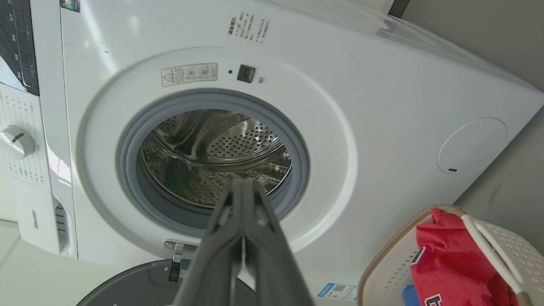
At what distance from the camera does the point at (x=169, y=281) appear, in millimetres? Roughly 580 mm from the viewpoint.
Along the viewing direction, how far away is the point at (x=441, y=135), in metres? Depth: 0.511 m.
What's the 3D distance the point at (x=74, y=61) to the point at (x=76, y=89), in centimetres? About 4.0 cm, straight-line.
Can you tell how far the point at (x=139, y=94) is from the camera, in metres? Depth: 0.432 m.
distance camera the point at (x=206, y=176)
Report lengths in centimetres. 94.6 cm or so.
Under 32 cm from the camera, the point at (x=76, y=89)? no
